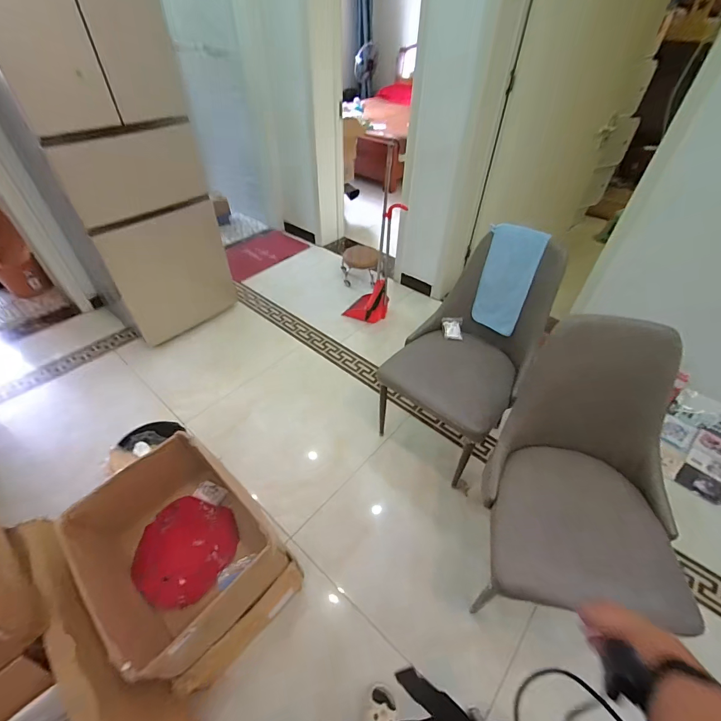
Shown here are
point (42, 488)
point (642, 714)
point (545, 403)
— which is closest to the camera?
point (642, 714)

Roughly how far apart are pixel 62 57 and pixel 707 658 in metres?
2.906

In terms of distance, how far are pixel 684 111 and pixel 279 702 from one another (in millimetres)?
2318

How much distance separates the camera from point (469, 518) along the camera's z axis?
53.02 inches

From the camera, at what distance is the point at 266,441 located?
65.49 inches

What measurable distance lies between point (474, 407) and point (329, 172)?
2.130m

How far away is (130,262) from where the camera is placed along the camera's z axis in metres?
1.765

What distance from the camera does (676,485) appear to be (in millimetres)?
1488

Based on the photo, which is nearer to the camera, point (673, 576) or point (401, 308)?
point (673, 576)

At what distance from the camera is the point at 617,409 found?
963mm

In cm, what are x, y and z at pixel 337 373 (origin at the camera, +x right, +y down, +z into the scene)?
(-12.6, 7.1, 185.7)

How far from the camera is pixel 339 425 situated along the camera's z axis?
1746mm

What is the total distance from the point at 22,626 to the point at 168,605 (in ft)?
1.054

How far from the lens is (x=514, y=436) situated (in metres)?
1.100

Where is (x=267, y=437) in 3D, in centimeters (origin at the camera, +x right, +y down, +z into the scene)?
(-44.8, 37.1, 168.4)

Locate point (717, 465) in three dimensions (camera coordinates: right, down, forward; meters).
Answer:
(1.460, 0.432, 1.459)

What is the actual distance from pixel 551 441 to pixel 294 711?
43.11 inches

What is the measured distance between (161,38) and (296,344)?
1411 mm

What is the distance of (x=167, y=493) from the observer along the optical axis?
121.2cm

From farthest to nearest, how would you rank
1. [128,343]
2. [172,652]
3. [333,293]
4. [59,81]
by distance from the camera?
1. [333,293]
2. [128,343]
3. [59,81]
4. [172,652]

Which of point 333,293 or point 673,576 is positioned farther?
point 333,293

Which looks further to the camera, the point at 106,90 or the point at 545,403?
the point at 106,90

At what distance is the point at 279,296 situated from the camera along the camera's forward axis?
7.953 feet
